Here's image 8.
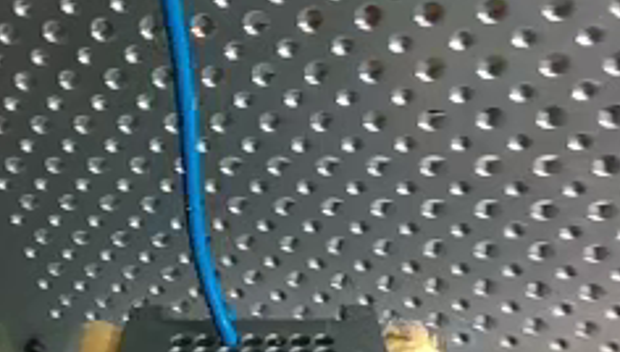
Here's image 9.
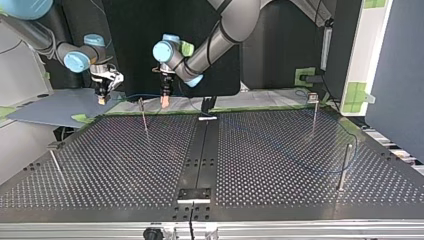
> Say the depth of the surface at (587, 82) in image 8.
0.281 meters
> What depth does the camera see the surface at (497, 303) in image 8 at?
0.338 meters
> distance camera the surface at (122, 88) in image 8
0.309 meters
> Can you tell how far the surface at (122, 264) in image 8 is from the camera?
0.362 meters
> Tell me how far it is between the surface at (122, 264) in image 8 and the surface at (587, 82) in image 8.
0.211 meters
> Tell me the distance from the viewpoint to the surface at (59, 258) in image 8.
0.367 meters
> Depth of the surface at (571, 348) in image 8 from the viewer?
0.344 meters
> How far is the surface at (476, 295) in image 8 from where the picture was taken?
0.337 meters
